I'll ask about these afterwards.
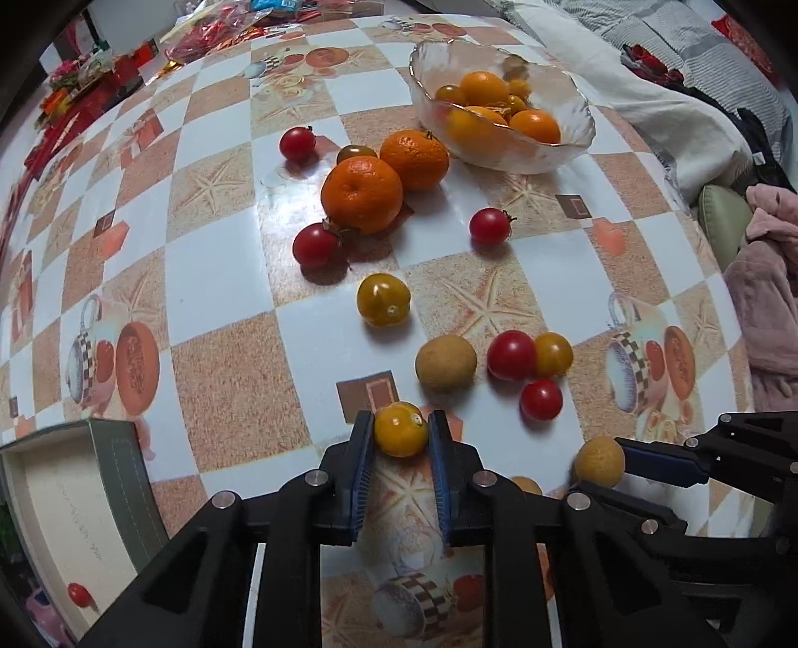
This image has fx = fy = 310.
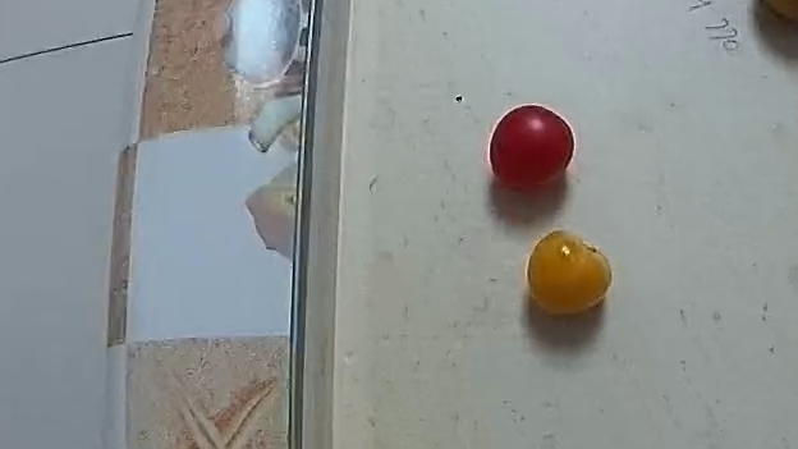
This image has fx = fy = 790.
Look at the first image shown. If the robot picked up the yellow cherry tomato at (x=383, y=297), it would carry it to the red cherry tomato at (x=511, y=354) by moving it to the right in the frame.
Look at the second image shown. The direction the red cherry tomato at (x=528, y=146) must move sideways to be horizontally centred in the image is left.
